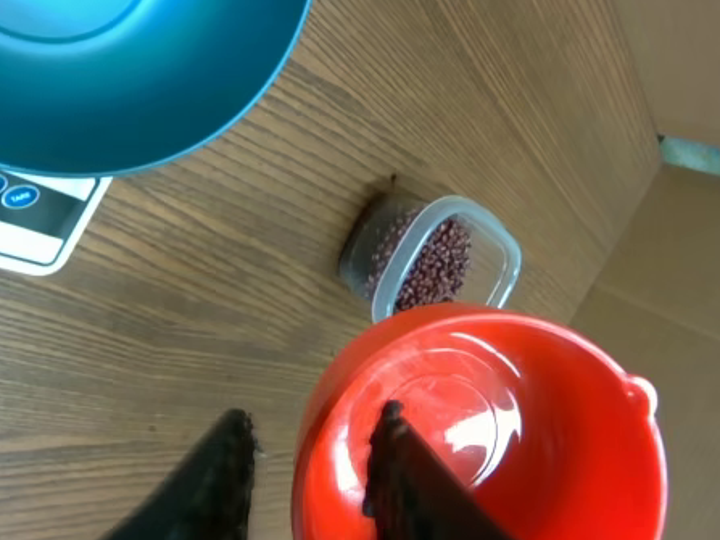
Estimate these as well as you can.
Q: Calculate the end-effector-frame translation, excluding approach, that aligns the gripper with the blue bowl at pixel (58, 66).
A: left by 10.5 cm; up by 4.7 cm
Q: From the tips of the fingers, how far forward along the approach axis is the blue bowl at pixel (58, 66)?
A: 15.0 cm
